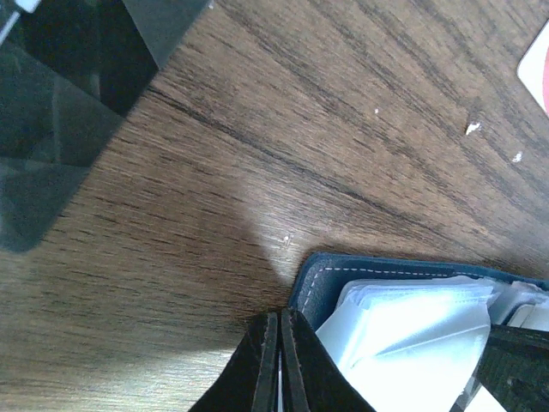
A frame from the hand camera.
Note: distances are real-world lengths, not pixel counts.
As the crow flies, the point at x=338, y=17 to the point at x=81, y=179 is 2.4 inches.
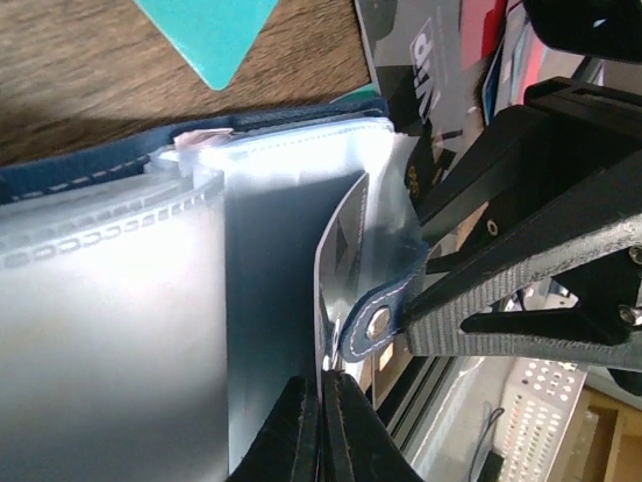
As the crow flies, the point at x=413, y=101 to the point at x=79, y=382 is 4.7 inches.
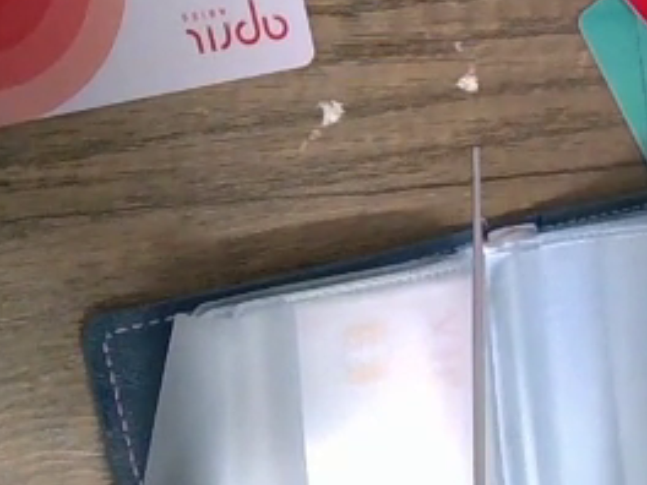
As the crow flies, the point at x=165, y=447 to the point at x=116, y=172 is 2.0 inches.
